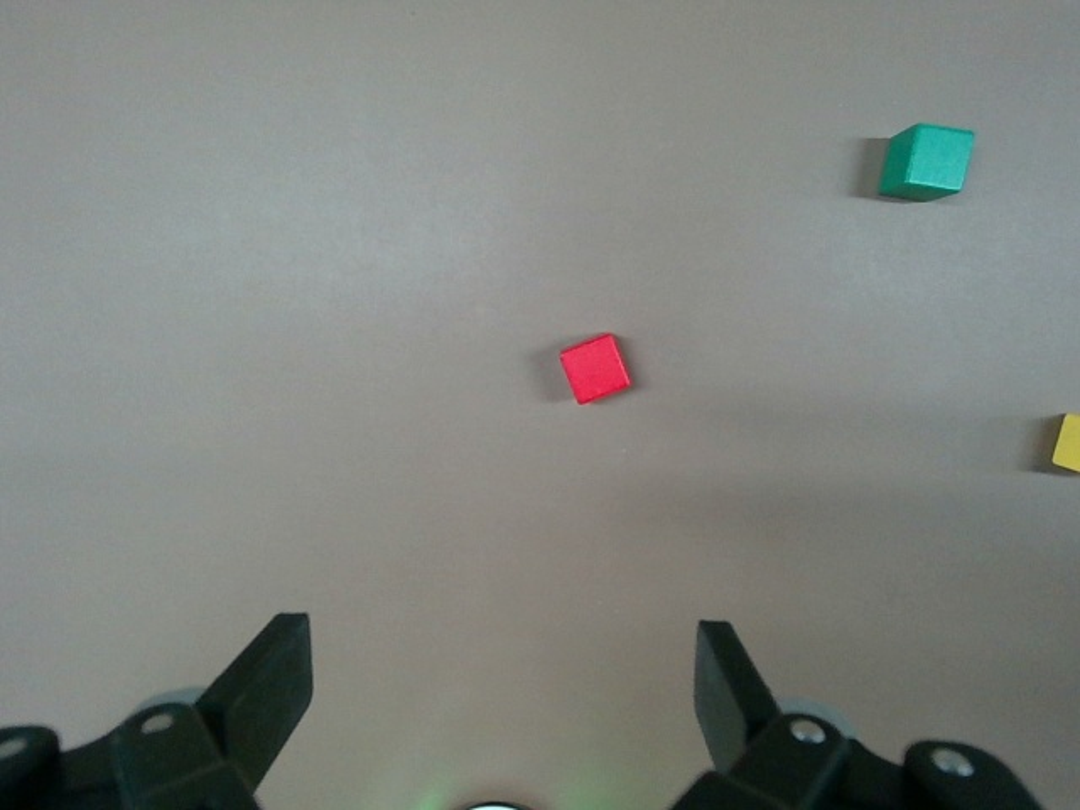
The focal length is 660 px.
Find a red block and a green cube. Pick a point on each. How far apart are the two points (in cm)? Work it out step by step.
Red block: at (594, 367), depth ~ 57.8 cm
Green cube: at (928, 156), depth ~ 53.9 cm
Offset in the image plane ~ 32.5 cm
Depth offset = 57.8 - 53.9 = 3.9 cm
Total distance = sqrt(offset in the image plane**2 + depth offset**2) = sqrt(32.5**2 + 3.9**2) = 32.7 cm
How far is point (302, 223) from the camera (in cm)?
61.5
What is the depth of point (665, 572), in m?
0.653
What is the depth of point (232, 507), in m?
0.661
